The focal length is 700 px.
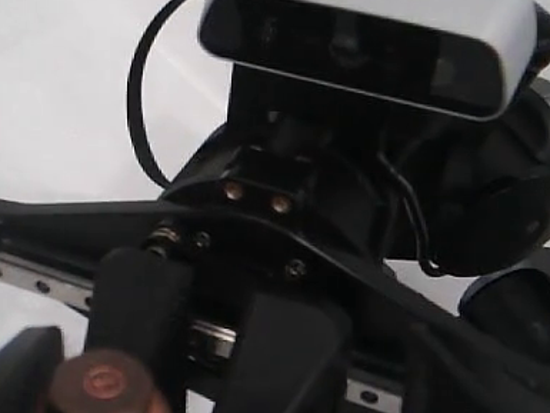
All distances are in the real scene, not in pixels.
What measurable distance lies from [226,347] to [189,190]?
0.118 ft

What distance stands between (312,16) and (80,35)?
45.7 centimetres

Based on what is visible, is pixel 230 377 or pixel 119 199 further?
pixel 119 199

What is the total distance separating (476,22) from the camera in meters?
0.128

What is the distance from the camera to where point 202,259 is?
15.8 cm

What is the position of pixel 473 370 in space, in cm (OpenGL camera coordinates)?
(2.8, -2.3, -10.2)

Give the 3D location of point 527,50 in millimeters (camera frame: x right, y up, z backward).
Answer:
(47, 29, -137)

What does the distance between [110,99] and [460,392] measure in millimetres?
461

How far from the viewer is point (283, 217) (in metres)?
0.152

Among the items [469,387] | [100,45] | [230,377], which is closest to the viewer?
[469,387]

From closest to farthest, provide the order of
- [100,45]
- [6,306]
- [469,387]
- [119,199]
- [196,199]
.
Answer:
[469,387], [196,199], [6,306], [119,199], [100,45]

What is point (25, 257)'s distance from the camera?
16.3 centimetres

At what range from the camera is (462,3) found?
130 millimetres

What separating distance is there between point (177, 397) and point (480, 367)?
71 mm

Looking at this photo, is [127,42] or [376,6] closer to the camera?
[376,6]

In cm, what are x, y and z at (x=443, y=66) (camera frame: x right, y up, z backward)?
(3.2, 2.6, -13.5)

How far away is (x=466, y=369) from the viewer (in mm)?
102

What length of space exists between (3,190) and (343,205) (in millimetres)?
253

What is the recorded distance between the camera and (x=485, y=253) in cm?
20.8

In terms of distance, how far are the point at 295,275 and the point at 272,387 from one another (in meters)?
0.030

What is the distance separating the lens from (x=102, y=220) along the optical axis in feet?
0.529

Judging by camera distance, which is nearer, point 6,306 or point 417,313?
point 417,313

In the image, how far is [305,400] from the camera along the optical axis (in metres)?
0.129
